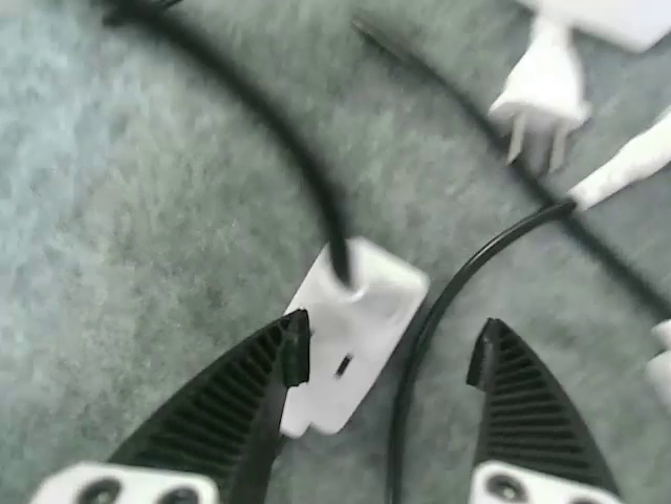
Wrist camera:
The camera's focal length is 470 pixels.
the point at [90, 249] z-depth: 15 cm
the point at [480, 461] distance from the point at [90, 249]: 13 cm
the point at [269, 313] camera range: 15 cm
